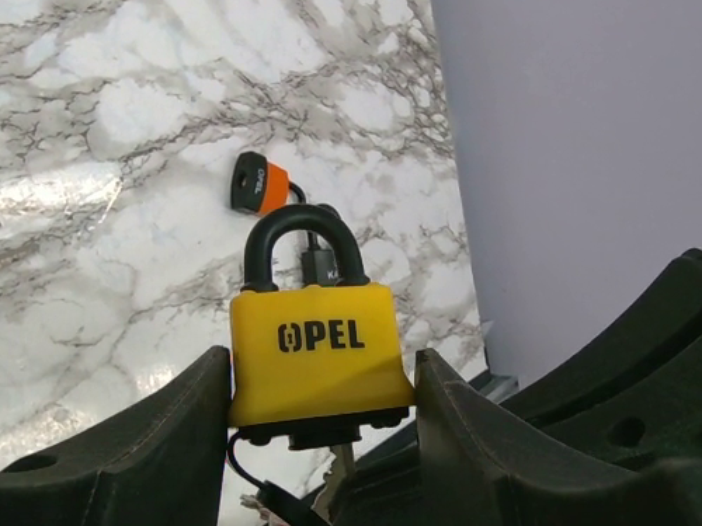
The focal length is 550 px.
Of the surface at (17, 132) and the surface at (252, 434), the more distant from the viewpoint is the surface at (17, 132).
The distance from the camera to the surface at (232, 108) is 0.443 meters.
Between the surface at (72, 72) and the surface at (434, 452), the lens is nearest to the surface at (434, 452).
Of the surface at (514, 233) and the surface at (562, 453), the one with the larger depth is the surface at (514, 233).
